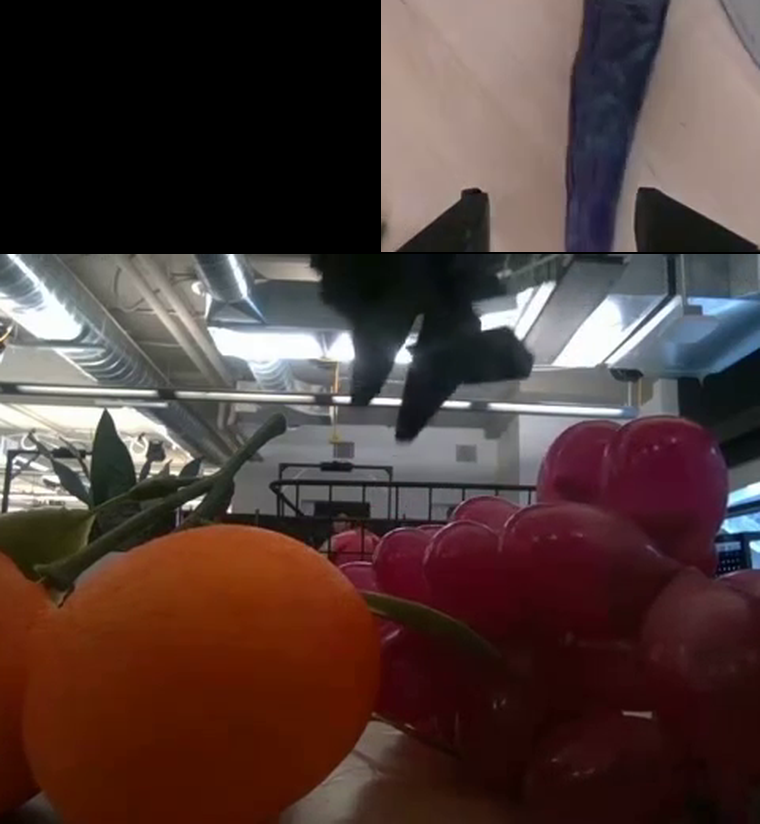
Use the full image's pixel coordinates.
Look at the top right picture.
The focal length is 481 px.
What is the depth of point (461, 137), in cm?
24.3
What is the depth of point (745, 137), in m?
0.212
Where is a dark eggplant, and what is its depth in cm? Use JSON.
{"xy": [610, 99], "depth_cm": 19.1}
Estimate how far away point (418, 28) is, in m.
0.238
